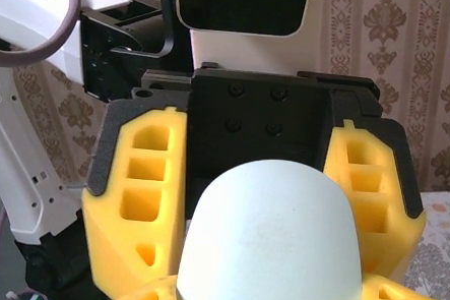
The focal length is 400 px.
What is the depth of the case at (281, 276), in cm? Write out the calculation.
Actual size ≈ 3.9 cm
Edge pixels: (178, 276), (361, 276)
Size in pixels = 361 − 178 = 183 px
Distance from the camera = focal length × actual size ÷ size in pixels = 400 × 3.9 ÷ 183 = 8.5 cm
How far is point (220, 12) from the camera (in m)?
0.13
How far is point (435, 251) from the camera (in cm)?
58.1
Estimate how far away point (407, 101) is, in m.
0.71
